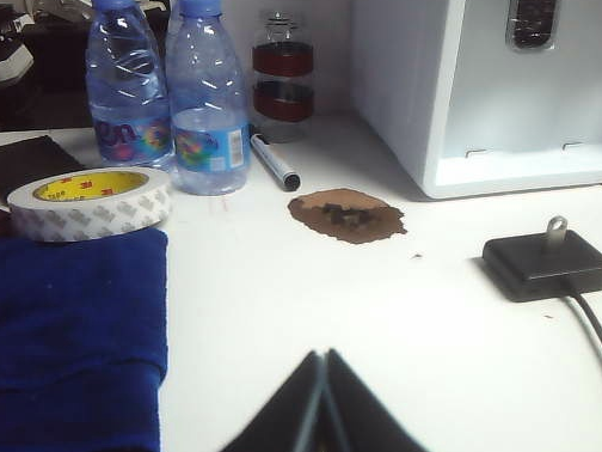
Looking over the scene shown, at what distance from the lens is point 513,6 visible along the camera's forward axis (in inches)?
15.74

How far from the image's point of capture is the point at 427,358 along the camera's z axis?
32.4cm

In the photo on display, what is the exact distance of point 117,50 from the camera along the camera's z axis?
0.468m

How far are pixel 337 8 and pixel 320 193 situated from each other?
24.7 centimetres

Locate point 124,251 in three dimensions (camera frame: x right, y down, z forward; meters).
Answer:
(-0.129, 0.019, 0.402)

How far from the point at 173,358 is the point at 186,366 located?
0.043 feet

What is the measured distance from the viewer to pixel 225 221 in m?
0.461

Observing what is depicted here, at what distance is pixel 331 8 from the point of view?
24.21 inches

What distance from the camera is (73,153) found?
0.575 meters

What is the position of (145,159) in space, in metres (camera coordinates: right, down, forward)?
(-0.144, -0.061, 0.509)

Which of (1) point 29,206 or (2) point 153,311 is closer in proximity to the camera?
(2) point 153,311

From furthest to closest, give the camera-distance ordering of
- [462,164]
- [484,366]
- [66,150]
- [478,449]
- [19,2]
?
1. [19,2]
2. [66,150]
3. [462,164]
4. [484,366]
5. [478,449]

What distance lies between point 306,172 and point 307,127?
0.093 metres

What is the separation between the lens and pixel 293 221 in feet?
1.493

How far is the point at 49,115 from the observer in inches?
112.74

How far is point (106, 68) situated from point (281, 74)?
0.170m

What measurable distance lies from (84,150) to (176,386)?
347 mm

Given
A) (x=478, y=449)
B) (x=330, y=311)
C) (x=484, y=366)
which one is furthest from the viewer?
(x=330, y=311)

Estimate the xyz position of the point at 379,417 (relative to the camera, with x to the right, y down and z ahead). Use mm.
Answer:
(11, 27, 75)

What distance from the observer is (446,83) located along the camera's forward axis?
1.383 feet

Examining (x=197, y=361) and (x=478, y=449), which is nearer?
(x=478, y=449)

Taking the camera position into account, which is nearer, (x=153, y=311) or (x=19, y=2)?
(x=153, y=311)

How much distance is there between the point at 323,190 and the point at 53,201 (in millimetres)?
227
